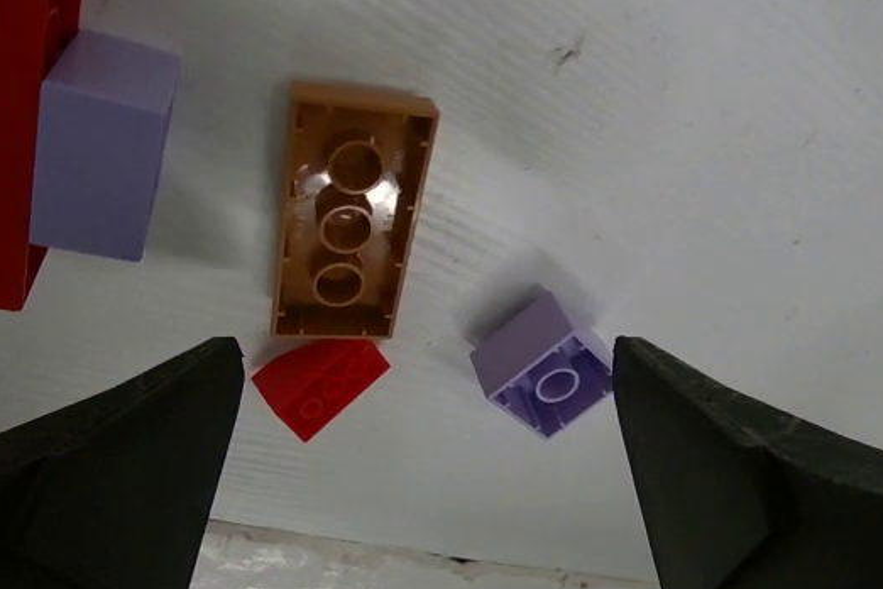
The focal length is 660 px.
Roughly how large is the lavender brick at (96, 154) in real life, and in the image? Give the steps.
Real span ≈ 4.1 cm
Edges: (78, 251), (118, 39)
Span in the image = √((118 - 78)² + (251 - 39)²) = 216 px
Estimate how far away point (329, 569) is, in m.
0.25
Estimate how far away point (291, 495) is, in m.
0.22
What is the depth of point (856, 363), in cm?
26.1
